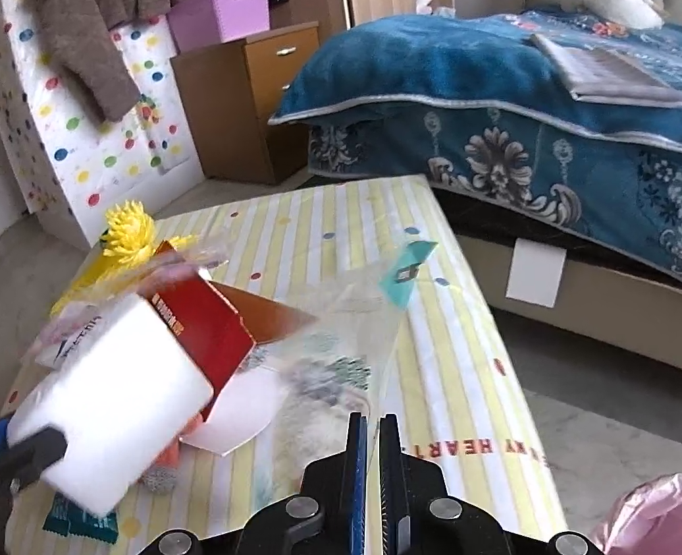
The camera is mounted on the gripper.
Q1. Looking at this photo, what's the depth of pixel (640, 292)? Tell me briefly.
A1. Pixel (640, 292) is at a depth of 480 millimeters.

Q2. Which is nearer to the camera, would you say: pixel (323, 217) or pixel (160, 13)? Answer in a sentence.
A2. In the comparison between pixel (323, 217) and pixel (160, 13), the closer to the camera is pixel (323, 217).

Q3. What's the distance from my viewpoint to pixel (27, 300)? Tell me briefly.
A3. The camera's distance to pixel (27, 300) comes out to 1278 millimeters.

